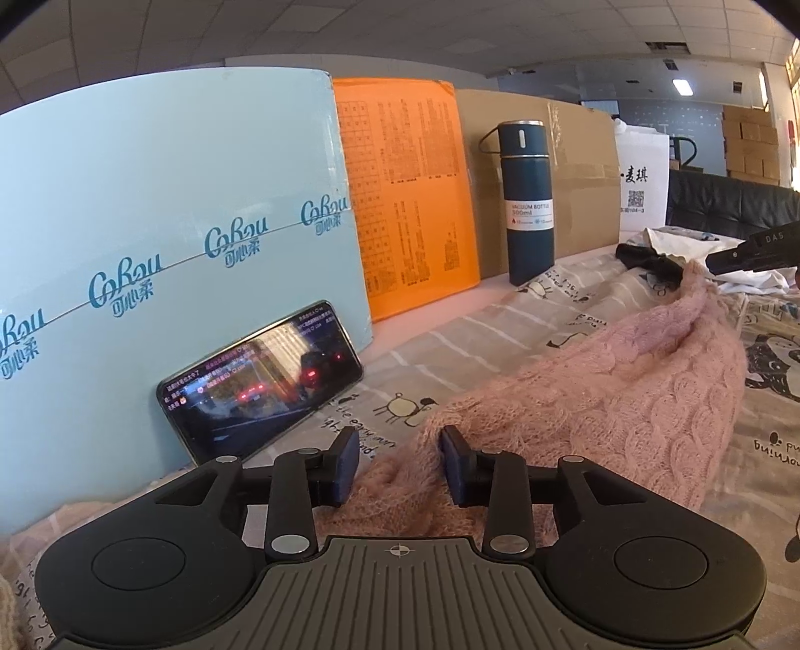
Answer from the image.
Operator: If someone blew on the phone at (260, 385) from the side facing away from the middle of the photo, which way would it drift in the image, left or right? Return JSON.
Robot: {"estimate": "right"}
Operator: Would the phone at (260, 385) survive a crop that discards the left half of the image? Return JSON.
Robot: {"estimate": "no"}
